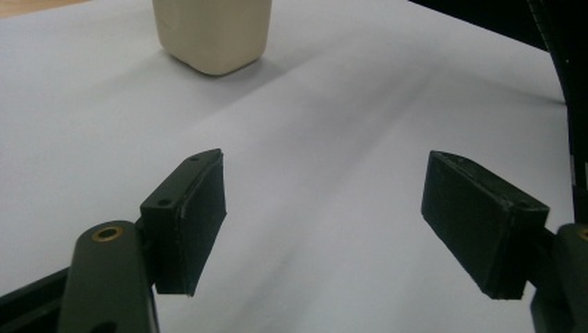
is the camera less than 390 mm away from the spot at x=321, y=221
(Y/N) Y
The spot at x=325, y=315 is how far from the camera? 151 mm
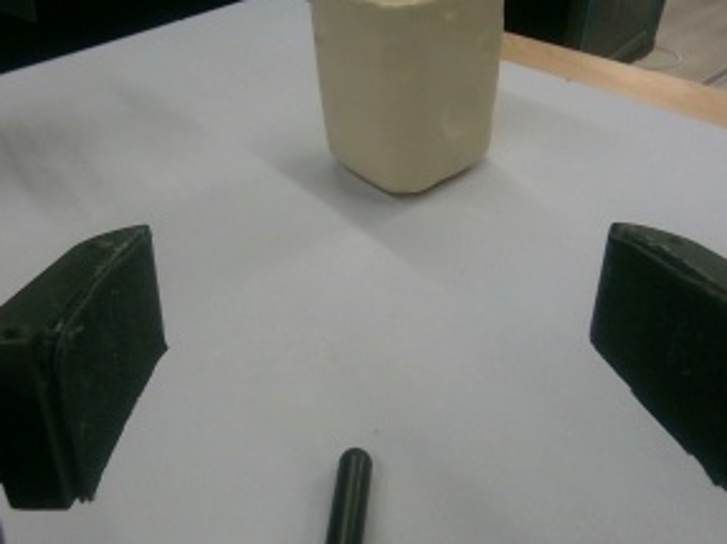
is the camera less than 590 mm away from the spot at x=523, y=246
(Y/N) Y
The spot at x=302, y=388 is how far from the camera? 222 mm
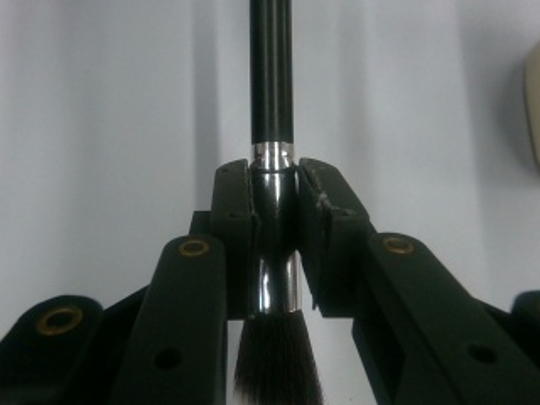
is the camera less than 90 mm away from the spot at x=113, y=193
(Y/N) N
The spot at x=390, y=329 is how far from the camera? 64 mm
